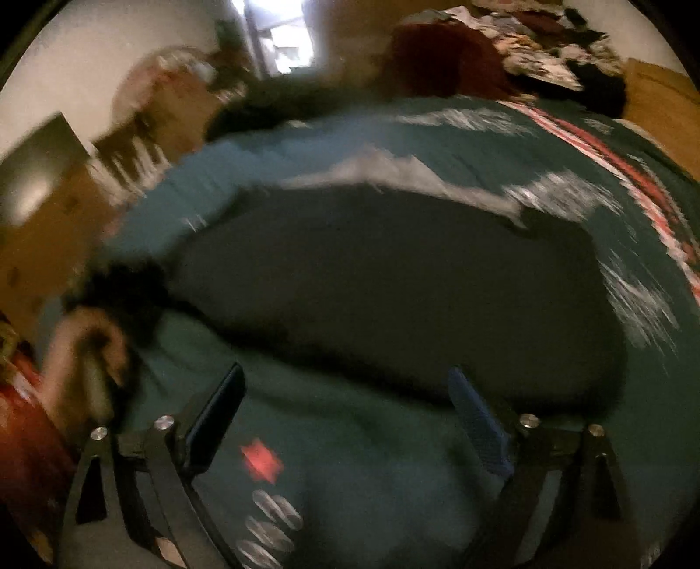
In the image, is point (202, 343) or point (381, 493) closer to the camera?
point (381, 493)

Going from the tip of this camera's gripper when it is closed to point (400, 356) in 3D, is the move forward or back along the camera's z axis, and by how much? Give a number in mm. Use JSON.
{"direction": "forward", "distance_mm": 67}

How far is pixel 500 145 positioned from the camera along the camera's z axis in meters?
0.441

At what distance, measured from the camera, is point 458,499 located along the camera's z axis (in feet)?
0.406

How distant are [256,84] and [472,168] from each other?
887 mm

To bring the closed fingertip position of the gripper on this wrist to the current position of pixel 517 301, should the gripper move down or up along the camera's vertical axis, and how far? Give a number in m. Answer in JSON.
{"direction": "up", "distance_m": 0.030}

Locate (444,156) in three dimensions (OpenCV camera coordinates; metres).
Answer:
(0.178, -0.256, 0.434)

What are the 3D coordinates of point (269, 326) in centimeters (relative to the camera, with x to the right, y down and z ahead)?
(-7.0, 2.8, 23.0)

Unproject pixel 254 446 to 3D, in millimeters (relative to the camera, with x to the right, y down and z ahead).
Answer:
(-71, 114, 172)

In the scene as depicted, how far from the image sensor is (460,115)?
633 millimetres

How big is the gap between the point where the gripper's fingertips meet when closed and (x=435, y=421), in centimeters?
8.7

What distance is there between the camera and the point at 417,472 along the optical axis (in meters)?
0.145

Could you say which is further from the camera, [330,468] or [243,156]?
[243,156]

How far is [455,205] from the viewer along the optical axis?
0.307 m

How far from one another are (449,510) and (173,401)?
23.6 cm

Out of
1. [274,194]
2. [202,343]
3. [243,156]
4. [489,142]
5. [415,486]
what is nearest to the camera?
[415,486]

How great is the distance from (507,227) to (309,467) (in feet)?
1.041

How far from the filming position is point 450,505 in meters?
0.122

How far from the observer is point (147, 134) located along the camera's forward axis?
43.70 inches

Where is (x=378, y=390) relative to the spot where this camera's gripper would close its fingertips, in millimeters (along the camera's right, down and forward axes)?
(21, 35, 63)

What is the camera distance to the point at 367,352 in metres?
0.203

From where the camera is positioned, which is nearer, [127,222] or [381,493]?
[381,493]

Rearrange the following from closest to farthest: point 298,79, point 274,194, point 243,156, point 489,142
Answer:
point 274,194 → point 489,142 → point 243,156 → point 298,79

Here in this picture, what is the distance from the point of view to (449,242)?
0.854ft

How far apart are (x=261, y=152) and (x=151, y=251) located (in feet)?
1.250

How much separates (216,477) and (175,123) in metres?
1.755

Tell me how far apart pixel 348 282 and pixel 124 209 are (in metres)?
1.436
